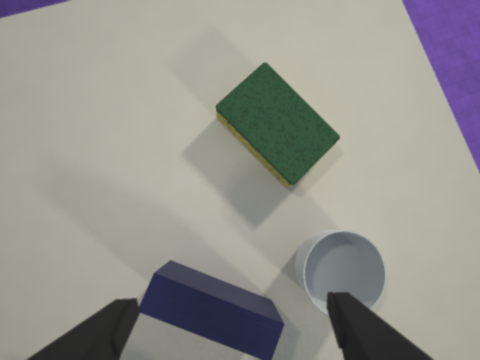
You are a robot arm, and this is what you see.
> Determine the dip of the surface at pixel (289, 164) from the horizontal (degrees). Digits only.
0
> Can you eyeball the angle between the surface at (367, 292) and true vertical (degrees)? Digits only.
3
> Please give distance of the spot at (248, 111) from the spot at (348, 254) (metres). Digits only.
0.16
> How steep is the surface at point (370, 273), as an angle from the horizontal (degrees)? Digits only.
86
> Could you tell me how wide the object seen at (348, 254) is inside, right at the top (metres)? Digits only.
0.07
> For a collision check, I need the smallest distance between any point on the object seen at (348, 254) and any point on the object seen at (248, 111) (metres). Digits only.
0.05
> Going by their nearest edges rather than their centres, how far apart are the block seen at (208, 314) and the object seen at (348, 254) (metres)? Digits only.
0.03
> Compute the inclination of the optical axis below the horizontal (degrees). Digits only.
82
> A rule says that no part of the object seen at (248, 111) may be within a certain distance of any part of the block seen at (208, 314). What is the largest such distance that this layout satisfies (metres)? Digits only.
0.10
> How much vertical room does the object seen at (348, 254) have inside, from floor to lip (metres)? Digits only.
0.04
